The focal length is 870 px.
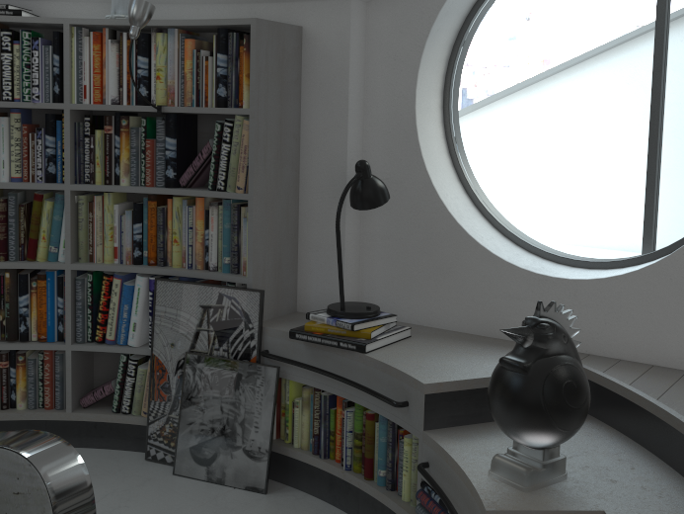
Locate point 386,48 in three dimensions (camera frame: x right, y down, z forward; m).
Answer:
(0.20, -0.96, 3.98)

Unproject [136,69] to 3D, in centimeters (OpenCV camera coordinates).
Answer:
(-96, -88, 411)

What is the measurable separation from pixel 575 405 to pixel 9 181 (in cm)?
293

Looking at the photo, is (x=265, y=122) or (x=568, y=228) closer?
(x=265, y=122)

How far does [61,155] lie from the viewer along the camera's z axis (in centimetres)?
426

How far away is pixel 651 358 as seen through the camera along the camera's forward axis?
3.44 meters

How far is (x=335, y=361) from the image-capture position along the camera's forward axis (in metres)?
3.68

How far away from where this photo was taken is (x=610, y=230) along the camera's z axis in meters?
23.0

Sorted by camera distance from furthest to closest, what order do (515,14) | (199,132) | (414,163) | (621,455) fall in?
1. (515,14)
2. (199,132)
3. (414,163)
4. (621,455)

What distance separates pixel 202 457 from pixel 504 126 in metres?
21.0

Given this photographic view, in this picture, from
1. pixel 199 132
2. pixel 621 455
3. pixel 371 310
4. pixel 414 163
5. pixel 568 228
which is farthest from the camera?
pixel 568 228

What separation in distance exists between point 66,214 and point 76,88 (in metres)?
0.60

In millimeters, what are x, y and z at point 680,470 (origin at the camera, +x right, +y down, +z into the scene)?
(1090, 685, 2802)

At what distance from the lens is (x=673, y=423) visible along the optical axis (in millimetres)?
2841

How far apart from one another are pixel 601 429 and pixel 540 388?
0.75 m

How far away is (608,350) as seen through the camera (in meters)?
3.54

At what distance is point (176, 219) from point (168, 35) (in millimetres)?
856

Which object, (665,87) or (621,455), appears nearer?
(621,455)

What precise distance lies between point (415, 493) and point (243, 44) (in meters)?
2.05

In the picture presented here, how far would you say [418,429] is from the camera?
3.21m

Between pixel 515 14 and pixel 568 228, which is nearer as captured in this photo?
pixel 568 228

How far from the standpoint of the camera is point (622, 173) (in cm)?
2284

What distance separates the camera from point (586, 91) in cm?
2298
